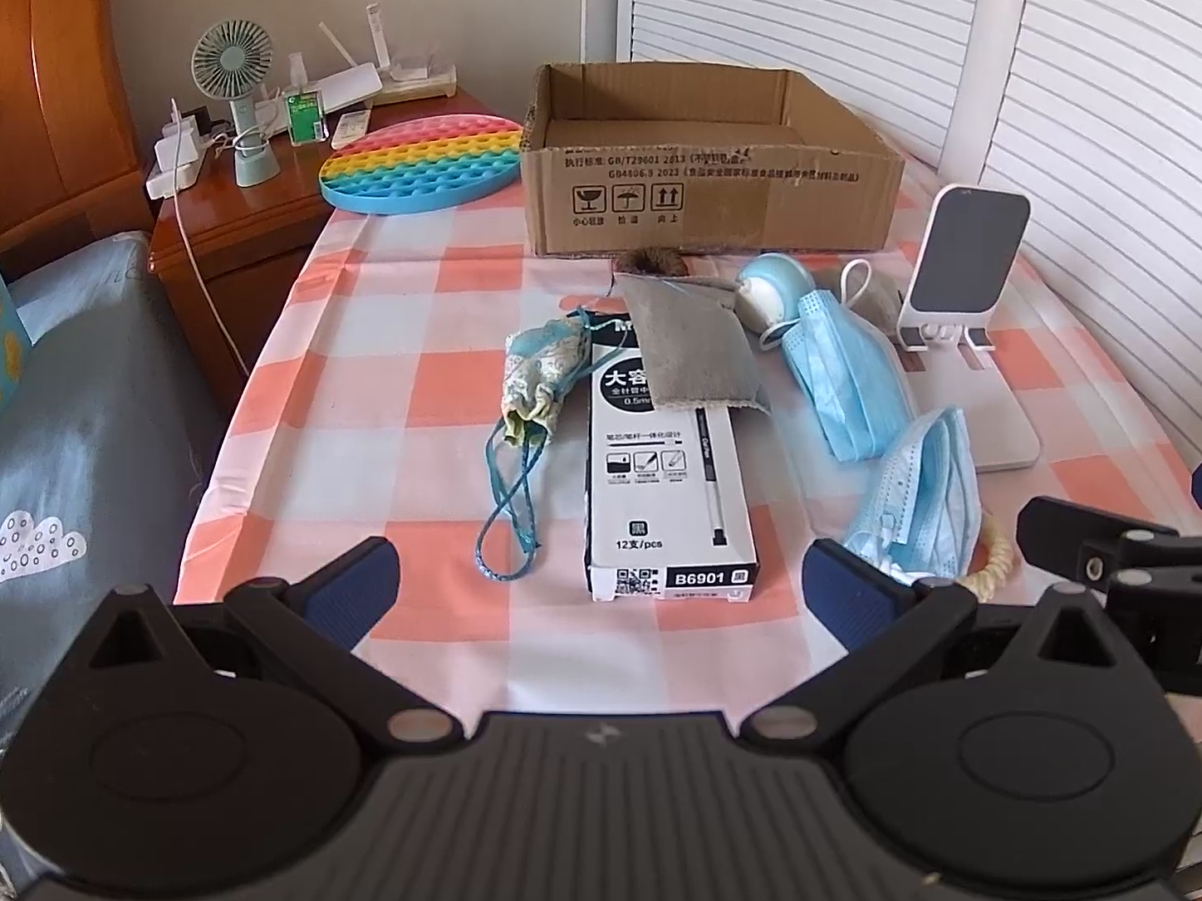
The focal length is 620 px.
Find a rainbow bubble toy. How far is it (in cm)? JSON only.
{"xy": [435, 163], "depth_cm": 49.8}
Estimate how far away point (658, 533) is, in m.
0.231
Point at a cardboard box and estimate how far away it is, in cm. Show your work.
Location: (666, 504)
Edges: (588, 458), (737, 459)
Size in the image = √((737 − 588)² + (459 − 458)²) = 149 px
True size ≈ 6.2 cm
Depth = focal length × true size / size in the image = 620 × 6.2 / 149 = 25.8 cm
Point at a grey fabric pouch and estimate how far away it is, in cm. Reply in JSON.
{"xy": [689, 331], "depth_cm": 29.2}
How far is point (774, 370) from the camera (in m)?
0.325
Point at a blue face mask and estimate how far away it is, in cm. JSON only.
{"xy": [920, 515], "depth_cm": 22.0}
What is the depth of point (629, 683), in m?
0.205
